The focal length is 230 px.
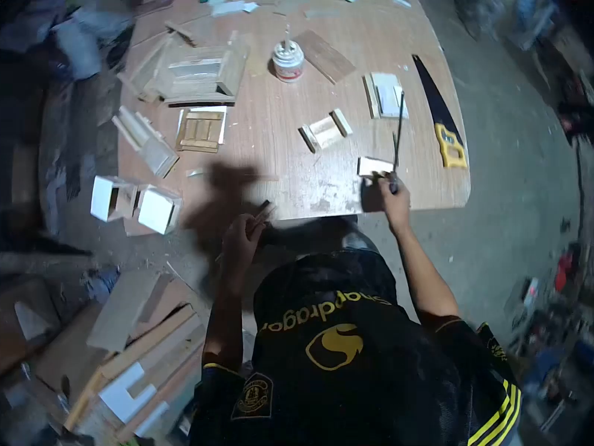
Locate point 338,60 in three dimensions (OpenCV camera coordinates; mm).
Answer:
(128, -485, 549)

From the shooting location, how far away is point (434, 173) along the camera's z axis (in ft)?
2.015

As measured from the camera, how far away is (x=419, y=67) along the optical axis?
558mm

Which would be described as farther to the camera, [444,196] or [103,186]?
[444,196]

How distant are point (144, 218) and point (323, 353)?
1.954 feet

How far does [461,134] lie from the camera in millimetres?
584

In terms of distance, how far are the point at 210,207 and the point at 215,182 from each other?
7.7 centimetres

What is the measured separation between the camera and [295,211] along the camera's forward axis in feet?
2.088

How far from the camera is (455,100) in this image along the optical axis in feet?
1.858

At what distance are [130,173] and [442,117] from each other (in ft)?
3.491

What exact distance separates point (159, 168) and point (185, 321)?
1.230 metres

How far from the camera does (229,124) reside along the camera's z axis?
59.7 centimetres

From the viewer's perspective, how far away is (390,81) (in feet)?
1.759

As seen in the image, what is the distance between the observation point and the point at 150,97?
1.866 ft

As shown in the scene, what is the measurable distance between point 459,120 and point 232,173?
77.0 centimetres

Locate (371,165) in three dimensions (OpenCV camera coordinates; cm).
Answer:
(20.8, -16.0, 60.2)

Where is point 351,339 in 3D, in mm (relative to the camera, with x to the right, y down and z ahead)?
(72, 151, 265)

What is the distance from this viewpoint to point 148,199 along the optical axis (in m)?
0.547

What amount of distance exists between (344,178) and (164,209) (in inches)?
19.97

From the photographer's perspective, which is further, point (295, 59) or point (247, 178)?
point (247, 178)
